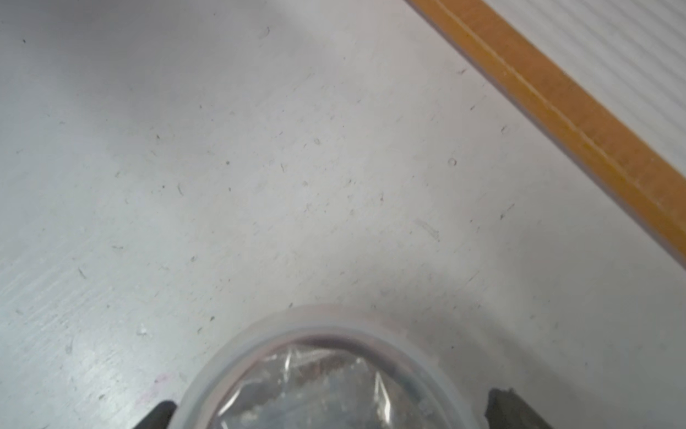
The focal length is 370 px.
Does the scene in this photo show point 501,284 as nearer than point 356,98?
Yes

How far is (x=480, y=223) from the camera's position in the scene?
0.160m

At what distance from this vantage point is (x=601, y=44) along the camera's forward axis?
0.183 metres

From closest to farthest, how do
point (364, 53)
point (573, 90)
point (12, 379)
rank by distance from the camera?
point (12, 379) < point (573, 90) < point (364, 53)

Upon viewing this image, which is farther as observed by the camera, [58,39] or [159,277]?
[58,39]

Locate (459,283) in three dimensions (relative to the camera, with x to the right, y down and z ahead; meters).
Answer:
(0.045, 0.025, 0.152)

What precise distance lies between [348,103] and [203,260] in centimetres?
9.3

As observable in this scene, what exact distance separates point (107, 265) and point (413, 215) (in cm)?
12.8

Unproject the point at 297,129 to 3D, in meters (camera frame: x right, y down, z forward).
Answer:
(-0.021, -0.037, 0.167)

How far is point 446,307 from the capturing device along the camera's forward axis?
0.149m

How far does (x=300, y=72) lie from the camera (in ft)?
0.579

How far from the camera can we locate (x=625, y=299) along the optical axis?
0.509 ft

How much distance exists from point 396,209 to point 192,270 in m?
0.087

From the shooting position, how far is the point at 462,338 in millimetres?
145

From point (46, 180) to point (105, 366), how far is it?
0.082m

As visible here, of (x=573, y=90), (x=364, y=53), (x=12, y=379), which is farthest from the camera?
(x=364, y=53)

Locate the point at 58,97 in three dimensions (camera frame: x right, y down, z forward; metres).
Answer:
(-0.137, -0.053, 0.163)

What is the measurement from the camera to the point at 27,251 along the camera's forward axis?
0.464 ft

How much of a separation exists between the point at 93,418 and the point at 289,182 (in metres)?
0.110

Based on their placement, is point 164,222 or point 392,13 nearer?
point 164,222

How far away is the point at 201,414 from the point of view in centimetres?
8.0

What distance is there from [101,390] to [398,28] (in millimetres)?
197

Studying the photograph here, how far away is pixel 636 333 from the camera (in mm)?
152
